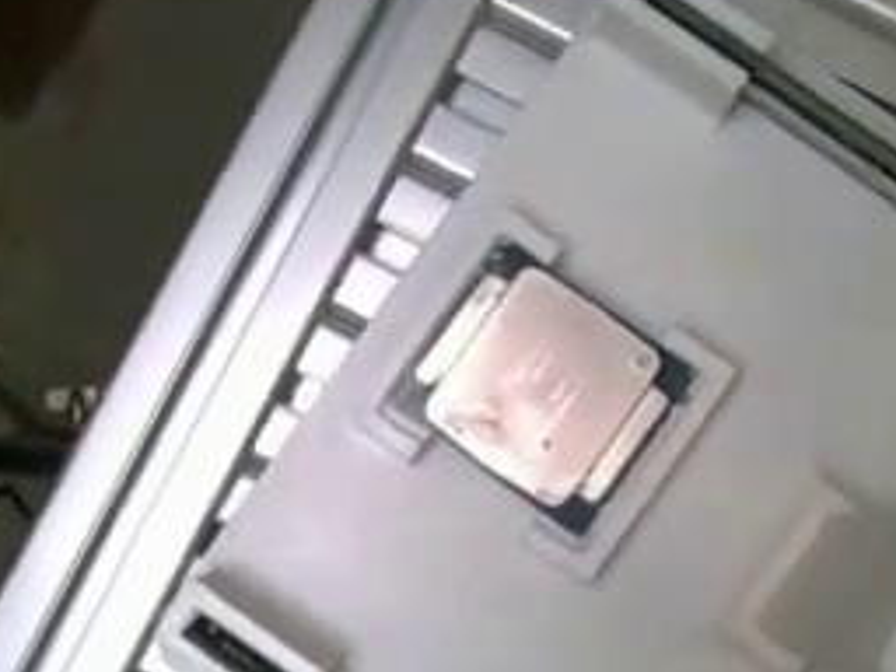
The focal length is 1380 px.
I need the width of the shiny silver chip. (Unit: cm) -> 4.7
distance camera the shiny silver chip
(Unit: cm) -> 30.2
